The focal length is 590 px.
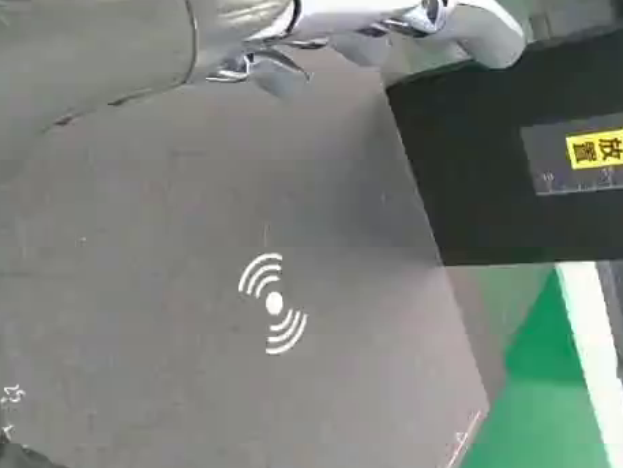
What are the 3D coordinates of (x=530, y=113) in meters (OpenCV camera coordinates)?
(0.142, -0.077, 0.361)

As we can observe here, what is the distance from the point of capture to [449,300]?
46.9 cm

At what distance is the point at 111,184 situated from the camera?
255 mm

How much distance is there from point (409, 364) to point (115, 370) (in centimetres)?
23.0

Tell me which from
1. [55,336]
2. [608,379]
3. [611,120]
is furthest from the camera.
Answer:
[608,379]

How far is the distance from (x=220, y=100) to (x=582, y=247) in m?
0.256

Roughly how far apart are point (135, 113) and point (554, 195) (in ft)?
0.870

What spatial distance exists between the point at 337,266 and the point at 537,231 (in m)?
0.147

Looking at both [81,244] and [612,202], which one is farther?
[612,202]

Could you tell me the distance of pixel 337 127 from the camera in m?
0.378

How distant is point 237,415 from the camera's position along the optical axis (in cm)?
30.0

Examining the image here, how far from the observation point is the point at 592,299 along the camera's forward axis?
9.514ft

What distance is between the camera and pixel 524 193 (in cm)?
38.9

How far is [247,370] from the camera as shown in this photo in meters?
0.306

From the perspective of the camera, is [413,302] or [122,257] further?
[413,302]

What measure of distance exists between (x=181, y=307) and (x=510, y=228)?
0.800ft

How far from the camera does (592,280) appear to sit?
2873mm

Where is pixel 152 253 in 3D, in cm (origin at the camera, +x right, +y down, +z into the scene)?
(-6.9, 0.8, 26.8)

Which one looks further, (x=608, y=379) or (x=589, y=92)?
(x=608, y=379)

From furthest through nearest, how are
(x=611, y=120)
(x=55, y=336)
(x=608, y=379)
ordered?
(x=608, y=379) > (x=611, y=120) > (x=55, y=336)

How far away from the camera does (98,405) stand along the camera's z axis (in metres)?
0.244

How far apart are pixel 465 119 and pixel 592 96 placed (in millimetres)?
87

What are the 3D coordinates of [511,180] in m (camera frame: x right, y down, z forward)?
(0.139, -0.037, 0.390)
